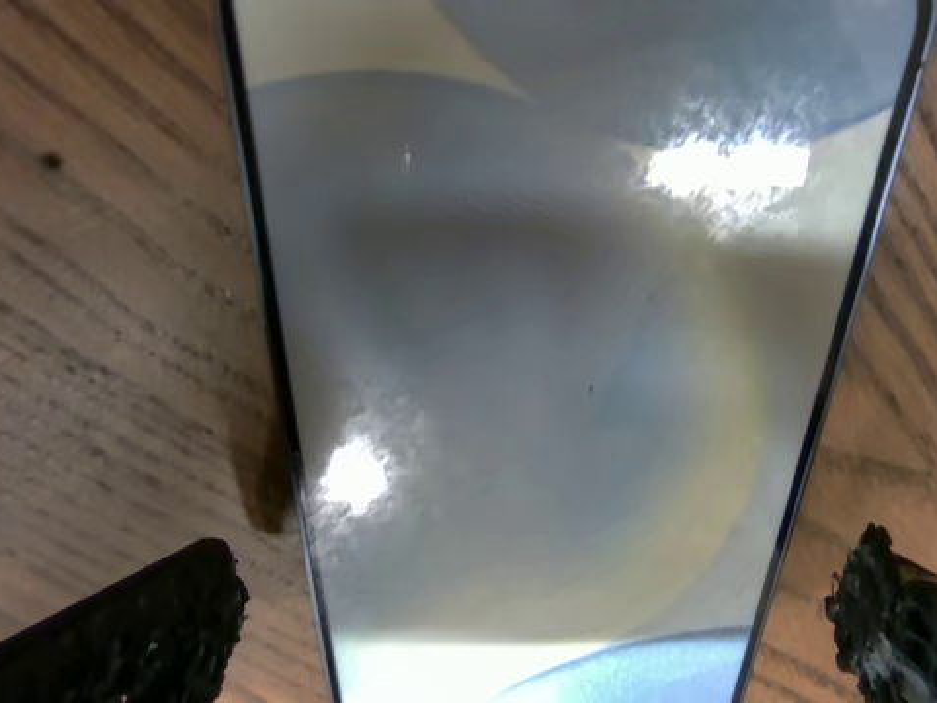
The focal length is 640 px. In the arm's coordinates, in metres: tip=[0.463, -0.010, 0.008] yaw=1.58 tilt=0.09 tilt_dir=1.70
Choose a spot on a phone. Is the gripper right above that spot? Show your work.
Phone: pixel (569, 182)
Where the gripper would land: (539, 534)
Gap right in the image: about 0.004 m
Gap up in the image: about 0.056 m
Image right, in the arm's axes = (cos(yaw), sin(yaw)) = (cos(1.58), sin(1.58)) = (-0.009, 1.000)
Image up, in the arm's axes = (-sin(yaw), cos(yaw)) = (-1.000, -0.009)
Move = gap right * image right + gap up * image up = 0.004 * (-0.009, 1.000) + 0.056 * (-1.000, -0.009) = (-0.056, 0.003) m
Target = tip + move = (0.463, -0.010) + (-0.056, 0.003) = (0.407, -0.007) m
Distance to move = sqrt((-0.056)^2 + 0.003^2) = 0.056 m
Lined up (within 0.02 m)? 0.056 >= 0.02, so no
